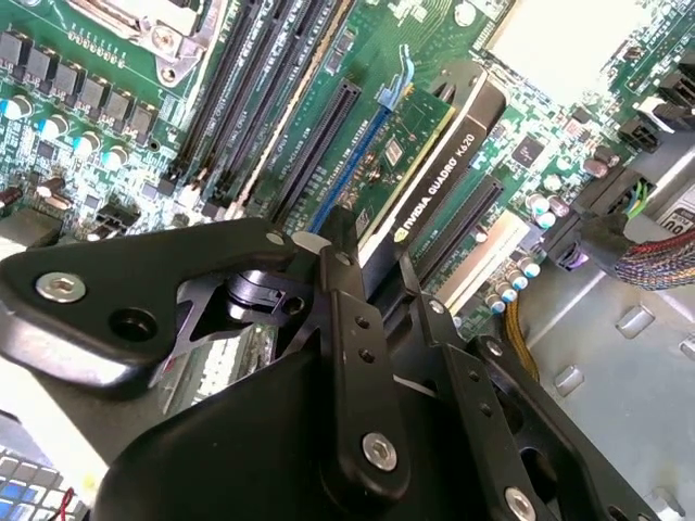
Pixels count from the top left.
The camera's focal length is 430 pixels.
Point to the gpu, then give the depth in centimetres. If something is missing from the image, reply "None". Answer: [434, 175], 12.6 cm
